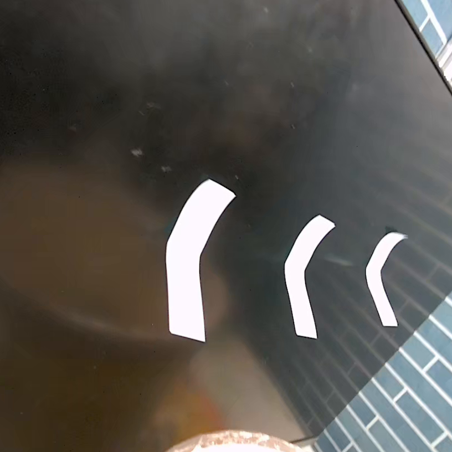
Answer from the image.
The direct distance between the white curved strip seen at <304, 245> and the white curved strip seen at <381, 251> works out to 85 millimeters.
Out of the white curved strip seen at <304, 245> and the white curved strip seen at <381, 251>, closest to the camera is the white curved strip seen at <304, 245>.
